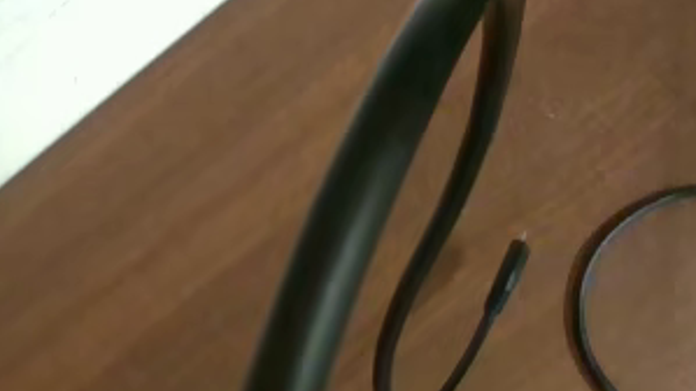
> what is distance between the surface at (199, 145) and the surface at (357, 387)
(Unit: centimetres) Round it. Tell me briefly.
Looks like 18 cm.
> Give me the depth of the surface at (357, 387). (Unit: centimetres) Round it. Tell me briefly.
The surface at (357, 387) sits about 42 cm away.
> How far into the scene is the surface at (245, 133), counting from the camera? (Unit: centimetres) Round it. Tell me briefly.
48 cm, roughly.
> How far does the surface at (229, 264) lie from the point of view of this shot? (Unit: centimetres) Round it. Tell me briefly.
The camera is 46 cm from the surface at (229, 264).
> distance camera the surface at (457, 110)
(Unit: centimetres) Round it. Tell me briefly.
The depth is 47 cm.
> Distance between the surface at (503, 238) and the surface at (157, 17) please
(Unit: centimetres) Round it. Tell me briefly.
Somewhere around 25 cm.
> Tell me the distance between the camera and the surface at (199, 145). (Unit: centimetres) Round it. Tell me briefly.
About 48 cm.
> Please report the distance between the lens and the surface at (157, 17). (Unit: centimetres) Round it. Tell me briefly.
Somewhere near 48 cm.
